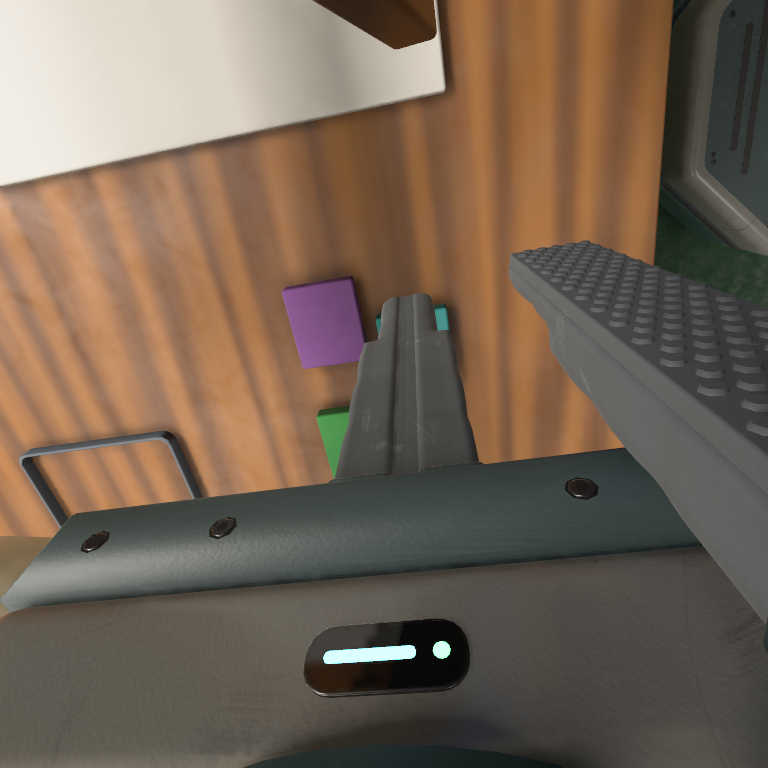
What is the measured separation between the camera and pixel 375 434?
111 millimetres

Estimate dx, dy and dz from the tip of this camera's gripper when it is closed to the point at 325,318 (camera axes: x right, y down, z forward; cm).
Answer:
(-5.3, -1.7, 11.3)

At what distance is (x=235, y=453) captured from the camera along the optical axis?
38.7cm

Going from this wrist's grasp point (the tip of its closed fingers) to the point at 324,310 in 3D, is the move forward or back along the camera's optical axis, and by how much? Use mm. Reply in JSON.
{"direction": "forward", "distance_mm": 110}

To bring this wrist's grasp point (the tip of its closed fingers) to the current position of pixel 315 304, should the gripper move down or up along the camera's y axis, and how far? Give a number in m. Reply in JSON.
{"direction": "up", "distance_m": 0.026}

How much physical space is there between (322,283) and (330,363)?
0.058 metres

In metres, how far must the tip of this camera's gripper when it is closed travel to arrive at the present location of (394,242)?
0.120

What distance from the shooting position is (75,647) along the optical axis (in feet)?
0.202

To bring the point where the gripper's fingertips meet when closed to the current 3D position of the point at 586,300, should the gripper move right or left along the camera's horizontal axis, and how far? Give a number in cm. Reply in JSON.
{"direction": "right", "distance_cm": 2.7}

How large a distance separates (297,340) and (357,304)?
5.1 cm

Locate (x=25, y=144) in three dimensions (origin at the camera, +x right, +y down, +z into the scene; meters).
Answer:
(-0.222, -0.148, 0.283)

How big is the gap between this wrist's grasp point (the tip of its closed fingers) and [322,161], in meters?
0.146

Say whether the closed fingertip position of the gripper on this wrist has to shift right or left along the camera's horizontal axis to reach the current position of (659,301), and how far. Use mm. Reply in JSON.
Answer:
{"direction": "right", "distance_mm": 36}

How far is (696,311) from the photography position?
72 millimetres

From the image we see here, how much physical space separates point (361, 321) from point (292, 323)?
0.049 m

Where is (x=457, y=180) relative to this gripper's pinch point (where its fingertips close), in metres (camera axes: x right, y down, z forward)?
(0.034, -0.099, 0.082)

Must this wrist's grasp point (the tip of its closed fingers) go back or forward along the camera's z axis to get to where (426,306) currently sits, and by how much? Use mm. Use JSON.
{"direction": "back", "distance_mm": 23}

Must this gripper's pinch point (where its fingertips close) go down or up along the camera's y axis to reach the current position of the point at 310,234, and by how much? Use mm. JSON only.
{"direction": "up", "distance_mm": 72}

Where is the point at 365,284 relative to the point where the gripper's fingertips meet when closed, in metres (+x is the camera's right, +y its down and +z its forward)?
(-0.025, -0.041, 0.113)

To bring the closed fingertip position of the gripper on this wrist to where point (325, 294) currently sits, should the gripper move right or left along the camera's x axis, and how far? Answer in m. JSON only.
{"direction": "left", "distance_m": 0.052}
